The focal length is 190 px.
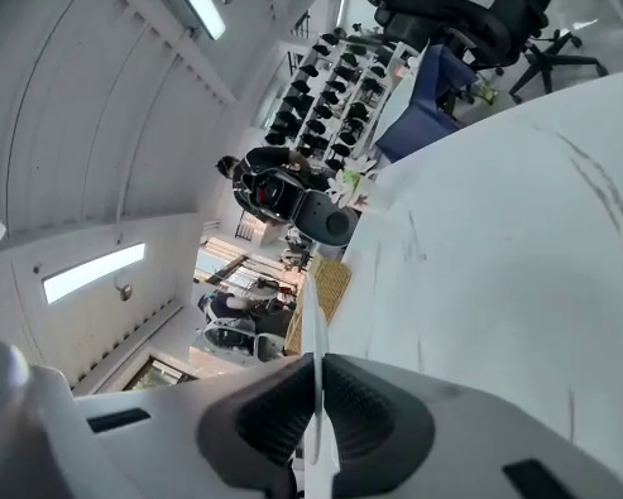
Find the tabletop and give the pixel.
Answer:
(521, 239)

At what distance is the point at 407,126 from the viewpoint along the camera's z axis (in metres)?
1.049

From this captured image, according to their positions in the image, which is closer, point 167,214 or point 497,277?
point 497,277

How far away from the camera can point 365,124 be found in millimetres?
2422

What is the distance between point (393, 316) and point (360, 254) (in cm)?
25.9

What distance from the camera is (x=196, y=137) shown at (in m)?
2.512

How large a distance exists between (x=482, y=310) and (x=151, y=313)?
4114 mm

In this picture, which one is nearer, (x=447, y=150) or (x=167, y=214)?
(x=447, y=150)

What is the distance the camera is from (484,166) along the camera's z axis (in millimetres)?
182

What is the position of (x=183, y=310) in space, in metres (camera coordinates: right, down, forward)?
(-2.509, 1.145, 3.266)

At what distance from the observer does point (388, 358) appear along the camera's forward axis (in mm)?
231

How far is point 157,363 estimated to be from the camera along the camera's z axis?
7.723 feet

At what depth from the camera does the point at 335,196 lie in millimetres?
446

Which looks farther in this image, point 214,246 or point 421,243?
point 214,246

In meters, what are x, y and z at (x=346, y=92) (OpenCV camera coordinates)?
(0.480, -2.276, 2.341)

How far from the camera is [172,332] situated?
2722 mm

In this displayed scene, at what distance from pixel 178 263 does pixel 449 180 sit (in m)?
4.129

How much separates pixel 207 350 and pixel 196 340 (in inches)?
9.52
